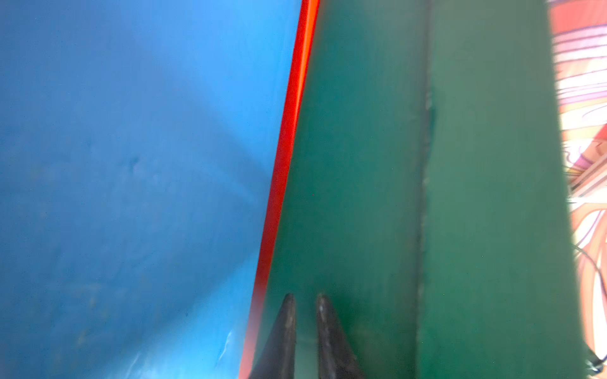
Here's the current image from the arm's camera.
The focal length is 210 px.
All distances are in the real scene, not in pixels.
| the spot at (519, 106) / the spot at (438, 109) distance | 2.4 cm |
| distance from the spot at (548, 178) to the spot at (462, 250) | 3.2 cm |
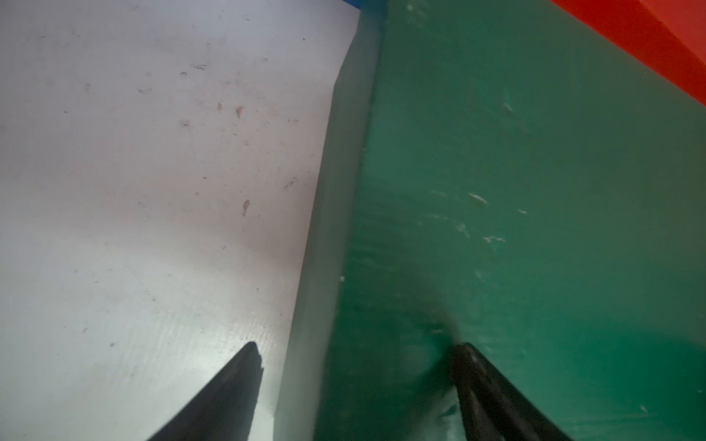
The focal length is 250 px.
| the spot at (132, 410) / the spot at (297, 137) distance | 19.8 cm |
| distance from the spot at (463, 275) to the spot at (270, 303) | 13.8 cm |
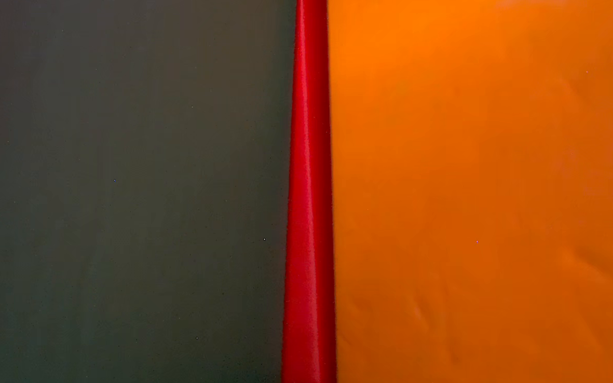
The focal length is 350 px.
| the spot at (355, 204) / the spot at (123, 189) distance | 6.0 cm |
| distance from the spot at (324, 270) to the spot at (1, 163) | 7.5 cm |
